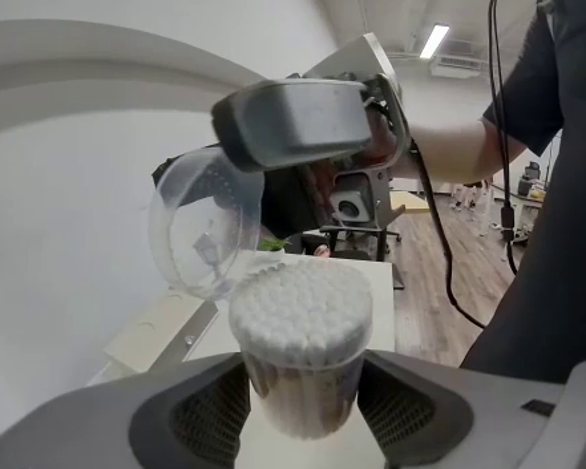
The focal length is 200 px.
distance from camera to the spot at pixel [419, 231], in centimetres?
267.8 cm.
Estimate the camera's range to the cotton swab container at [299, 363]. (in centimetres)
5.2 cm.
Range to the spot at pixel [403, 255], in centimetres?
211.4 cm.
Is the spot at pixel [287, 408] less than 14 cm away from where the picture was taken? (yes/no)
Yes.
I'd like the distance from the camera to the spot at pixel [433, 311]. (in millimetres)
1308 mm.
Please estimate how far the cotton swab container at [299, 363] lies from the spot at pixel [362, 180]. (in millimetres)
129 mm.
